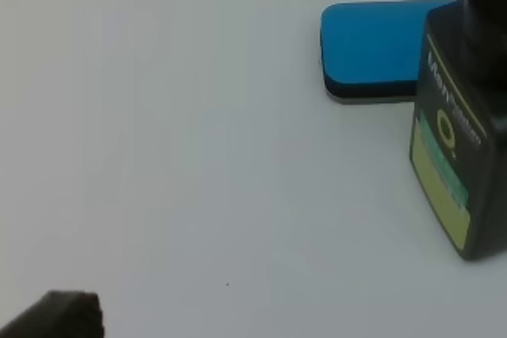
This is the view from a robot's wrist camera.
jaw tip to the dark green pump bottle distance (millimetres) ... 206
